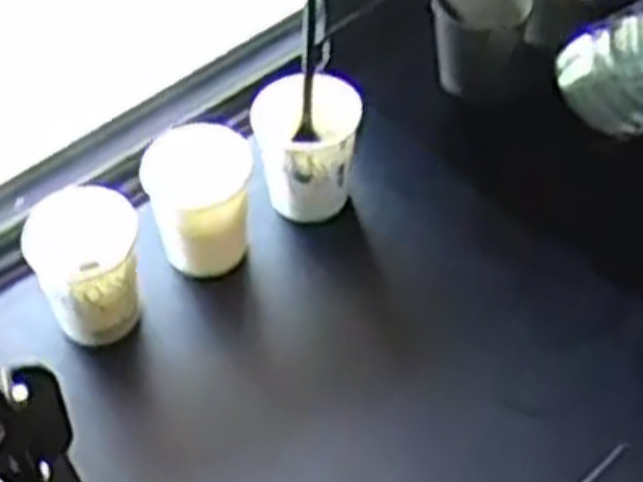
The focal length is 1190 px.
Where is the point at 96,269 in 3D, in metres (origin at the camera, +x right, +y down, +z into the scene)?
(-0.133, 0.017, 0.698)

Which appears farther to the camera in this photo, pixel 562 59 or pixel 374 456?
pixel 374 456

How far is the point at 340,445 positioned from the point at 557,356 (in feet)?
0.476

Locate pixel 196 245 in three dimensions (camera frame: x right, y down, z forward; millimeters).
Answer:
(-77, 3, 736)

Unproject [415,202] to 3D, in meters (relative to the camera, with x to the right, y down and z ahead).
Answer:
(0.061, -0.025, 0.782)

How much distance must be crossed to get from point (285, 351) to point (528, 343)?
154 millimetres

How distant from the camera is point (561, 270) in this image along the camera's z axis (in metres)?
0.765

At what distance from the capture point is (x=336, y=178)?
0.756m

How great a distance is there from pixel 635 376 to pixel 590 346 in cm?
3.2

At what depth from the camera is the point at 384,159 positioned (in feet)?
2.549

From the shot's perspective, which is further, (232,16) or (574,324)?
(232,16)

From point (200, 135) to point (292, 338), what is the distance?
0.153m

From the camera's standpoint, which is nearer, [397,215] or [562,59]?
[562,59]

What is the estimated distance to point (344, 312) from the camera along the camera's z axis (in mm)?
785

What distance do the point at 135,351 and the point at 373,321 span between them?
0.156m

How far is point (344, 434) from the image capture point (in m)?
0.759

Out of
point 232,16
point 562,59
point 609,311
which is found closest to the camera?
point 562,59

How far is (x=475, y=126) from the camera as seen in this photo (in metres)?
0.830

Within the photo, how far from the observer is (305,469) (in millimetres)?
746

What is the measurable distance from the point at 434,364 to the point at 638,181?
0.583 feet

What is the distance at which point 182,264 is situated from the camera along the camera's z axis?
75.8 centimetres

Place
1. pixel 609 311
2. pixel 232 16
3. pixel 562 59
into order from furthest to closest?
pixel 232 16 > pixel 609 311 > pixel 562 59

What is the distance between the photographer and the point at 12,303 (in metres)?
0.741
